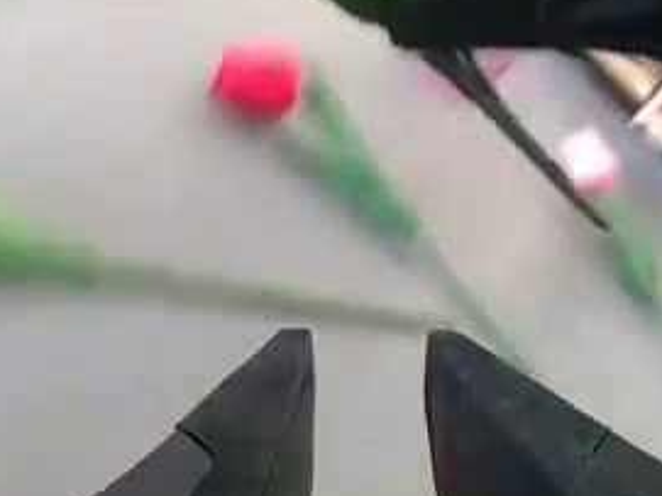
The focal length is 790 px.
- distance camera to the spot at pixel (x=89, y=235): 32.5 cm
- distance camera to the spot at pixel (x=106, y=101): 37.4 cm
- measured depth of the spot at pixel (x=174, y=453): 7.0 cm
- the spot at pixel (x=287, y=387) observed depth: 8.5 cm
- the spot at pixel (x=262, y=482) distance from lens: 6.5 cm
